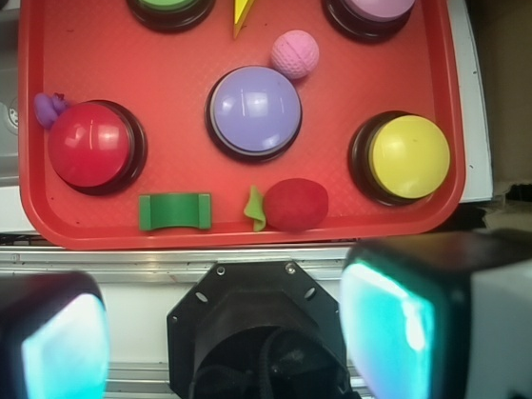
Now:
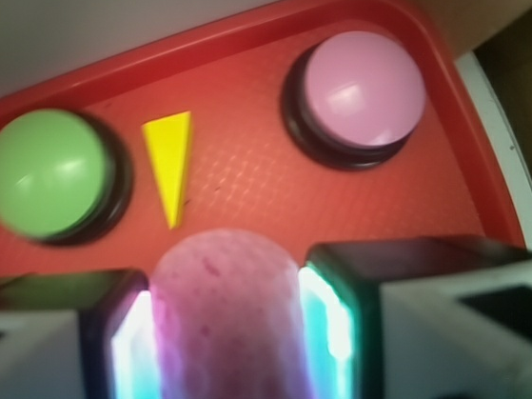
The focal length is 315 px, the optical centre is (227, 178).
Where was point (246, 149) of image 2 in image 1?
[291, 8]
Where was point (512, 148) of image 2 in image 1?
[475, 72]
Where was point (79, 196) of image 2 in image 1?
out of view
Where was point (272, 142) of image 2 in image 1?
[309, 9]
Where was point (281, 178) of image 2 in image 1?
[308, 32]
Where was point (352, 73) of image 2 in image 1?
out of view
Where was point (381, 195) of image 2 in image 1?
[369, 65]
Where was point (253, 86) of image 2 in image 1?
out of view
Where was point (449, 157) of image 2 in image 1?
[425, 59]
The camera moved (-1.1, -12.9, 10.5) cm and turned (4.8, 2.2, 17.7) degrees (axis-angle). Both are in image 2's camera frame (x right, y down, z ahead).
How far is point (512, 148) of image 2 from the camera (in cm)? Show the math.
Match in image 1: (475, 72)
Lens distortion: too large to triangulate
Depth ≈ 21.5 cm
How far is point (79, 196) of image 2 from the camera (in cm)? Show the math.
Match in image 1: out of view, so can't triangulate
Depth ≈ 17.1 cm
